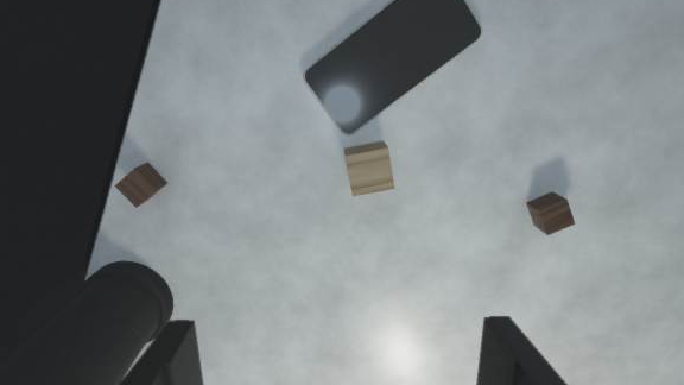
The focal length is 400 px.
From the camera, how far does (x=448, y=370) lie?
17.67 inches

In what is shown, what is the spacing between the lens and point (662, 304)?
0.43m

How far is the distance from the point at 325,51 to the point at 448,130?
13.2cm

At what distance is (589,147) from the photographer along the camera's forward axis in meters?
0.38

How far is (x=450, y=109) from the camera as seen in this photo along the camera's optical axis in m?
0.37

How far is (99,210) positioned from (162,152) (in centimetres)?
85.5

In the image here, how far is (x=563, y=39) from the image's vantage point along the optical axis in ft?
1.17

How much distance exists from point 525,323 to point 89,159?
3.124 ft

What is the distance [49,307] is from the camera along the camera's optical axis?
1.15 meters

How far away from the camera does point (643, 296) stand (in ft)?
1.41

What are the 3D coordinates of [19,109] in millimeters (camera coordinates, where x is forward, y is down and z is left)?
(646, -135, 526)

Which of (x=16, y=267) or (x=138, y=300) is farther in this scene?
(x=16, y=267)

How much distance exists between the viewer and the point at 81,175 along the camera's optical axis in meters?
0.92

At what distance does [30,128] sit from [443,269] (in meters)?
0.73

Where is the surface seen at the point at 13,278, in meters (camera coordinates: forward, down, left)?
(0.808, 0.177, 0.675)
